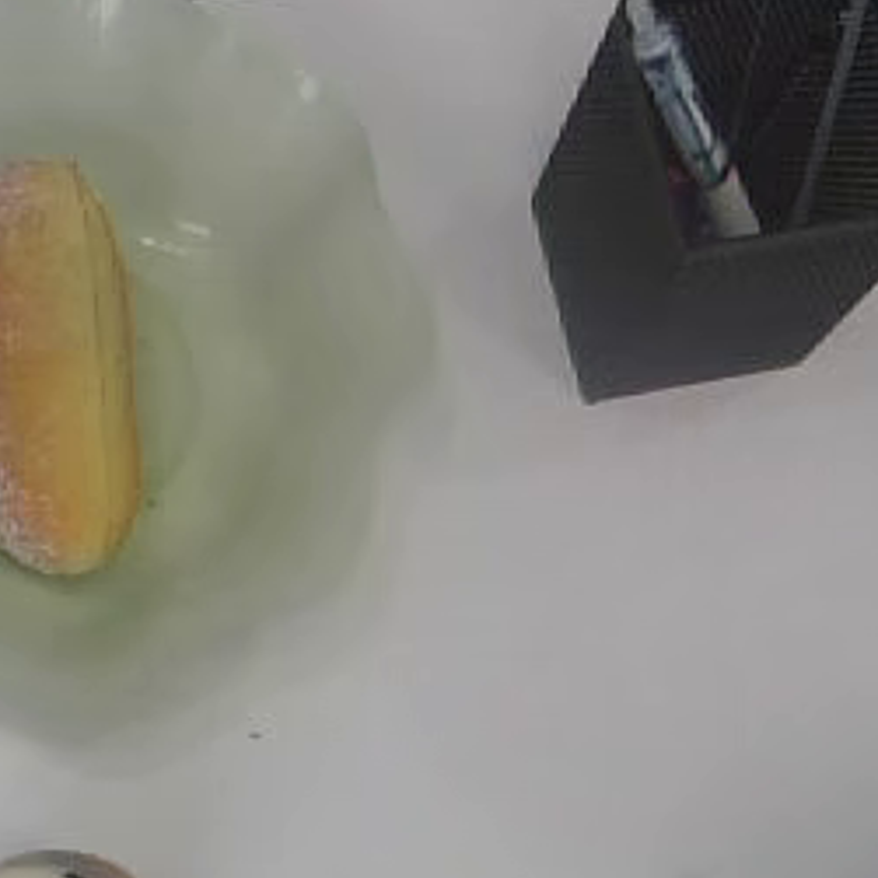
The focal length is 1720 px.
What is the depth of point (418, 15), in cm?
56.3
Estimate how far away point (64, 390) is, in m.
0.453
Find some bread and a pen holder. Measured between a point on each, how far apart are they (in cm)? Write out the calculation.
Bread: at (12, 383), depth ≈ 44.9 cm
Pen holder: at (666, 299), depth ≈ 45.4 cm
Gap in the image plane ≈ 17.3 cm
Depth gap = 45.4 − 44.9 = 0.5 cm
Straight-line distance = √(gap in the image plane² + depth gap²) = √(17.3² + 0.5²) = 17.3 cm
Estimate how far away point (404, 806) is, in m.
0.491
